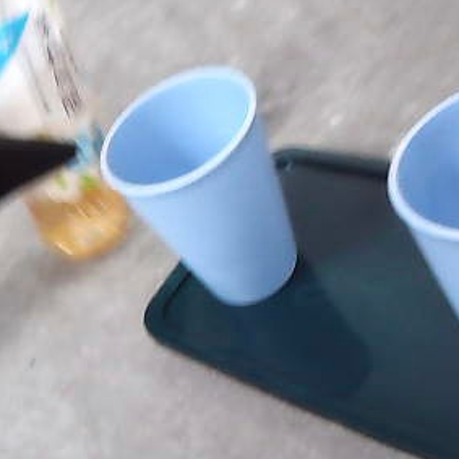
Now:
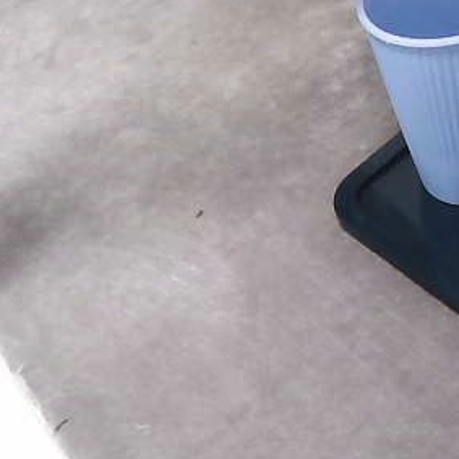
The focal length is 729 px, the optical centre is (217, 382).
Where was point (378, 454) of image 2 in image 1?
out of view
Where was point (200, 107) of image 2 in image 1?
[15, 269]
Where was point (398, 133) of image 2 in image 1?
[180, 259]
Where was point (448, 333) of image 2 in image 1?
[264, 413]
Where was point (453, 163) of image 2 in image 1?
[228, 272]
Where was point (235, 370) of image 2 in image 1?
out of view
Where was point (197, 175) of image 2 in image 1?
[23, 329]
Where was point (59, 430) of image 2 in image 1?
out of view
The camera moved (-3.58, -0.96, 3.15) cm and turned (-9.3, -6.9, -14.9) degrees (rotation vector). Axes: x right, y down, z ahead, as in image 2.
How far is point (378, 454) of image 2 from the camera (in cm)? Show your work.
Match in image 1: out of view, so can't triangulate
Estimated depth ≈ 32.7 cm
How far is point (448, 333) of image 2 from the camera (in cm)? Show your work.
Match in image 1: (264, 413)
Lens distortion: small
With the camera's turn undone = (264, 413) rotated by (9.3, 6.9, 14.9) degrees = (359, 318)
Disparity in x = 359 - 448 = -89 px
Pixels from centre = 359 - 217 = 142 px
Depth = (focal length * move right - pixels from centre * move ahead) / disparity = (729 * (-3.58) - 142 * 3.15) / (-89) = (-2609.82 - 447.3) / (-89) = -3057.12 / (-89) = 34.3 cm
